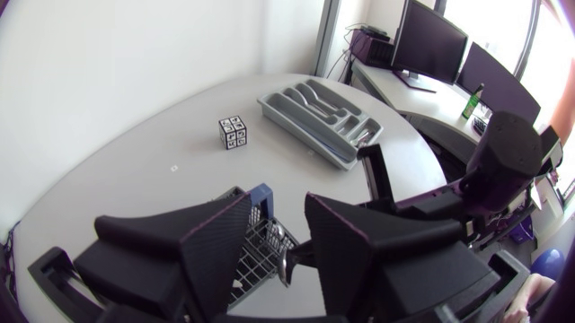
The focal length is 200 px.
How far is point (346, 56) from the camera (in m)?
1.38
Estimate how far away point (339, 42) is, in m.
1.32
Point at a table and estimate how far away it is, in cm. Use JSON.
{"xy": [136, 180], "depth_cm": 43.7}
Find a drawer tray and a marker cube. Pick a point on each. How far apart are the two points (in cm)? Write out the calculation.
Drawer tray: pixel (301, 135), depth: about 56.5 cm
Marker cube: pixel (232, 134), depth: about 52.1 cm
Gap across the image: about 18.4 cm
Depth gap = 56.5 - 52.1 = 4.4 cm
Straight-line distance = sqrt(gap across the image^2 + depth gap^2) = sqrt(18.4^2 + 4.4^2) = 18.9 cm
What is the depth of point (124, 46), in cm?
41.5
